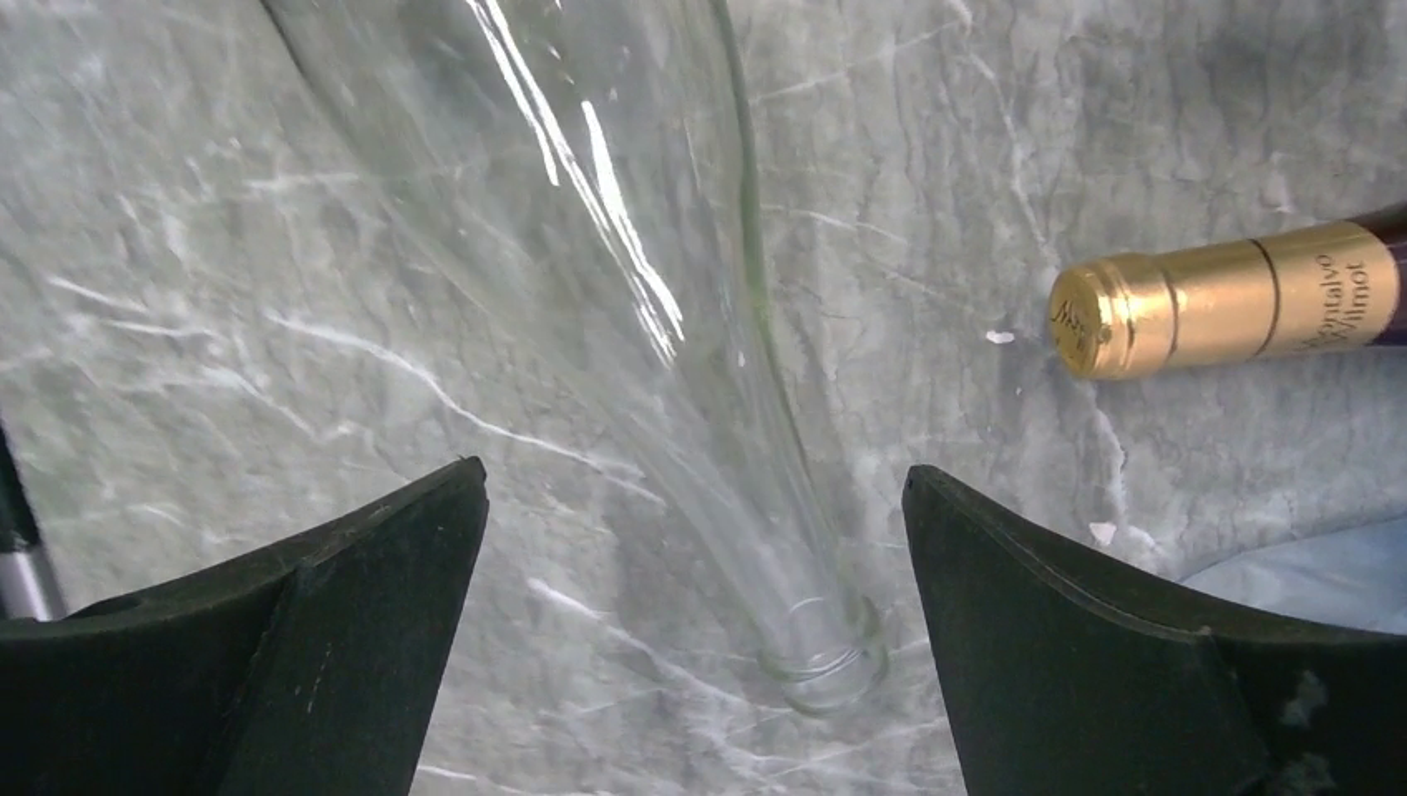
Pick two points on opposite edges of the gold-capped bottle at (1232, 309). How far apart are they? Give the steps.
Real size ≈ 2.7 cm
Edge pixels: (1223, 242), (1239, 360)
Size in the image = sqrt((1239 - 1223)^2 + (360 - 242)^2) = 119 px
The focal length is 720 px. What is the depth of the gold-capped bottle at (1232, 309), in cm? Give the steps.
Distance = focal length * real size / size in the image = 720 * 2.7 / 119 = 16.3 cm
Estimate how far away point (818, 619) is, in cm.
22.5
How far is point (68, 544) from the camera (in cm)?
20.8
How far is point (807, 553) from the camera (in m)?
0.218
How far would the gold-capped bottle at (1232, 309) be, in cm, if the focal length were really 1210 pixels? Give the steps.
Distance = focal length * real size / size in the image = 1210 * 2.7 / 119 = 27.5 cm
